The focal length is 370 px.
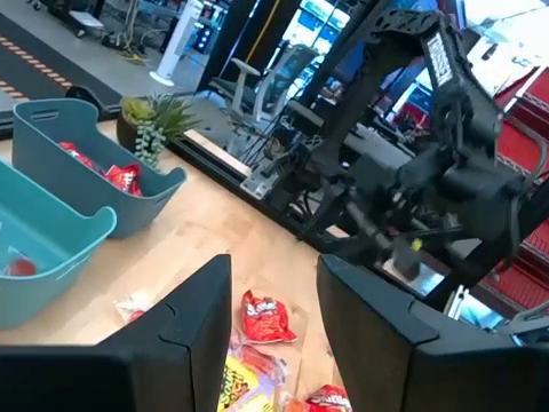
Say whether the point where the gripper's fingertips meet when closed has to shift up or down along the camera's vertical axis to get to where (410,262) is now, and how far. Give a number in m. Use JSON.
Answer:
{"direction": "down", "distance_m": 0.043}

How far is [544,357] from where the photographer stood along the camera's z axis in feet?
0.125

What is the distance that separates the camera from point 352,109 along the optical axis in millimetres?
674

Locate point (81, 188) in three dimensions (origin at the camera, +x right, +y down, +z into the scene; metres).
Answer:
(-0.216, -0.020, 0.397)

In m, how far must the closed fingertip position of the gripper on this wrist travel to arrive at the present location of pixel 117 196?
0.330

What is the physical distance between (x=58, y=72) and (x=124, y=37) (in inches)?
75.29

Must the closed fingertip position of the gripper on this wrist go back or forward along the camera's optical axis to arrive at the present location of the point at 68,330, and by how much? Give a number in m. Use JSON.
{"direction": "forward", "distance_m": 0.206}

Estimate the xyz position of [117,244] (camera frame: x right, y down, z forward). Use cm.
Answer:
(-19.4, 4.7, 43.9)

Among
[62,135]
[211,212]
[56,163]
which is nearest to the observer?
[56,163]

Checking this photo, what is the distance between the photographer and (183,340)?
0.196 feet

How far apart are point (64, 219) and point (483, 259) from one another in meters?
0.690

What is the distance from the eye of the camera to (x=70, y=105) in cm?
49.2

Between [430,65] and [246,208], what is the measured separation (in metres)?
0.385

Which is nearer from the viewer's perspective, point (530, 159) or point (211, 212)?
point (211, 212)

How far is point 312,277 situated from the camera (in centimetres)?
65.1

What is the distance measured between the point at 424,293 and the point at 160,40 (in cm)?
493.3

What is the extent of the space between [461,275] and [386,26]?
467 millimetres

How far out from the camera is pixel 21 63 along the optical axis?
260.8 cm

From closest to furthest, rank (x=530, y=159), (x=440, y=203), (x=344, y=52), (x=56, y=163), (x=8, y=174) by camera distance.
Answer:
(x=8, y=174)
(x=56, y=163)
(x=440, y=203)
(x=344, y=52)
(x=530, y=159)

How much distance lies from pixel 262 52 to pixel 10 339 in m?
3.702

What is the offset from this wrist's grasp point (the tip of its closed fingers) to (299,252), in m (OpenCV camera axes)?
(0.044, 0.066, 0.590)

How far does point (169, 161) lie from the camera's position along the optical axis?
0.702 m

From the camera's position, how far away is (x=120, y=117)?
0.613 meters

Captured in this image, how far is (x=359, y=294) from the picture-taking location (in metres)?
0.081

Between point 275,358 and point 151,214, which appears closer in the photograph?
point 275,358

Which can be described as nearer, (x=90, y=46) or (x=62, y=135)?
(x=62, y=135)

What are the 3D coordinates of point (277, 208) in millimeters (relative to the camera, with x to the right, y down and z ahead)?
(4, 6, 739)
